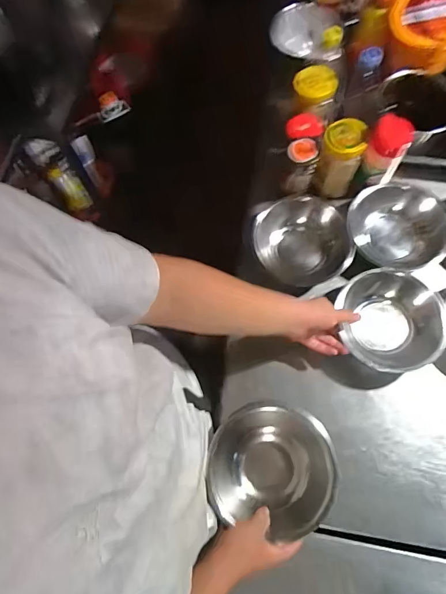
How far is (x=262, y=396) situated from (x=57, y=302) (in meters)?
0.53

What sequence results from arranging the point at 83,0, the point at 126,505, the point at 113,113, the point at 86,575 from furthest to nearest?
the point at 113,113
the point at 83,0
the point at 126,505
the point at 86,575

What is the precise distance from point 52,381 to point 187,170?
53.84 inches

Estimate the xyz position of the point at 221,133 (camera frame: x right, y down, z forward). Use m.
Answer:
(-0.005, -0.560, 1.379)

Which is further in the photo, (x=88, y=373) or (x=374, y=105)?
(x=374, y=105)

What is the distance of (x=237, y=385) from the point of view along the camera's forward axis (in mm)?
737

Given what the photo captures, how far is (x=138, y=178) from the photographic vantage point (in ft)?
5.14

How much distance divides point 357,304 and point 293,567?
46.2 centimetres

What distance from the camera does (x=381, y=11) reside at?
2.879ft

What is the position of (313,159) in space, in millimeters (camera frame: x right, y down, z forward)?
(170, -258, 755)

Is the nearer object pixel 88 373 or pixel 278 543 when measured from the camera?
pixel 88 373

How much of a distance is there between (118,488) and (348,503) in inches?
20.74

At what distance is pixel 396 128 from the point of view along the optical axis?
0.73m

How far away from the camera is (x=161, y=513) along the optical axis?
35.4 centimetres

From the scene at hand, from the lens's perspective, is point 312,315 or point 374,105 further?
point 374,105

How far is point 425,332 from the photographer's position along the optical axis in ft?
2.32

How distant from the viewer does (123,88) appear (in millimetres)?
1434

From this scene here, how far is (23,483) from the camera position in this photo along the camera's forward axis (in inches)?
8.58

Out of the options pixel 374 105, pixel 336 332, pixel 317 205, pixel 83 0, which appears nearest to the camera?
pixel 336 332

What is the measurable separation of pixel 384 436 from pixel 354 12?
0.96m

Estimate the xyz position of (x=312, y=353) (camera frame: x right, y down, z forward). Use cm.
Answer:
(16.6, 10.5, 75.0)

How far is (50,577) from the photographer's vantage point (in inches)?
8.86

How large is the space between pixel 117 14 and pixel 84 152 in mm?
475
